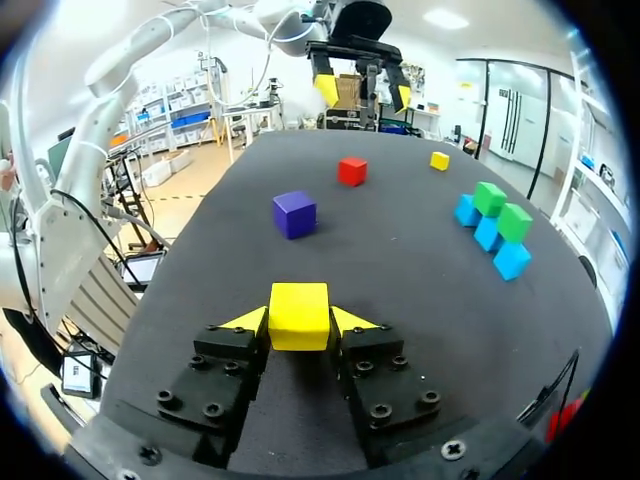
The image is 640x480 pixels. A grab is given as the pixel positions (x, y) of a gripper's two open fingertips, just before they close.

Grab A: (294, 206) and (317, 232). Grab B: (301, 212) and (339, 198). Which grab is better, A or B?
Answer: A

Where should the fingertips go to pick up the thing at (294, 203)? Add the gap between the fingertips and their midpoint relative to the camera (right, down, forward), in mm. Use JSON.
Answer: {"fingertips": [[265, 231], [318, 211]], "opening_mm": 59, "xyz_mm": [-12, -12, 203]}

